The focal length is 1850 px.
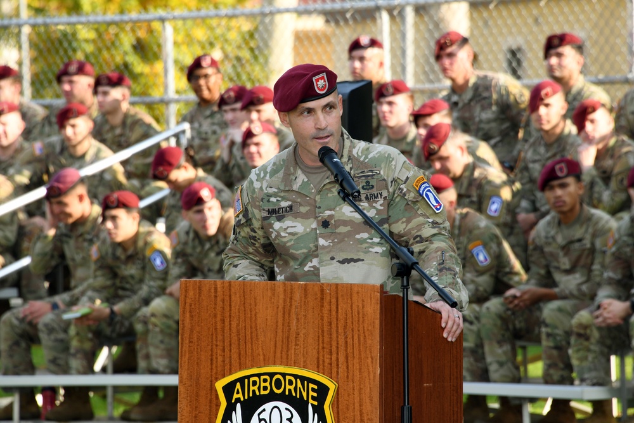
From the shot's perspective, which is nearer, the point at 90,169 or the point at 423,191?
the point at 423,191

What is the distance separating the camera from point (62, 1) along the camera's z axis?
31.7 meters

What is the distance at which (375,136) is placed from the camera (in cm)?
1397

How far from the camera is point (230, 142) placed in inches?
558

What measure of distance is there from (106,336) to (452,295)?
776 centimetres

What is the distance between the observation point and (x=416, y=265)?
4.55 metres

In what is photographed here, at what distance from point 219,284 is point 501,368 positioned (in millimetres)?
6066

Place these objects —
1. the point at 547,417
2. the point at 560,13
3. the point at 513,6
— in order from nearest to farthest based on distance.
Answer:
the point at 547,417 → the point at 513,6 → the point at 560,13

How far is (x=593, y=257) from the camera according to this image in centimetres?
1093

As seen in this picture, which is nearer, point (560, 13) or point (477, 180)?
point (477, 180)

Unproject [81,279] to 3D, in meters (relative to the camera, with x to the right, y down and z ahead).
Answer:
(-1.77, 0.51, 13.85)

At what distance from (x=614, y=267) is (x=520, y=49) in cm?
1184

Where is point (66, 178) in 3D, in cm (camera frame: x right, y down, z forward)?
(-182, -24, 1339)

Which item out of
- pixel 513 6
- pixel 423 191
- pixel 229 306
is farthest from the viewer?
pixel 513 6

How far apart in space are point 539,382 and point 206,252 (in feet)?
8.30

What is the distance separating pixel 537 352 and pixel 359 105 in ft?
20.8

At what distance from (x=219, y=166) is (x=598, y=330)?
17.0 ft

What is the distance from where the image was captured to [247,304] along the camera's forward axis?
460cm

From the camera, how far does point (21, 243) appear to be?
14570 mm

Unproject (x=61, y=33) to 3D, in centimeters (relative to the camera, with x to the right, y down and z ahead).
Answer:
(-247, -172, 1787)

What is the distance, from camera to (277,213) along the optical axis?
574 cm

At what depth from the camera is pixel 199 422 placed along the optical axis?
4613mm
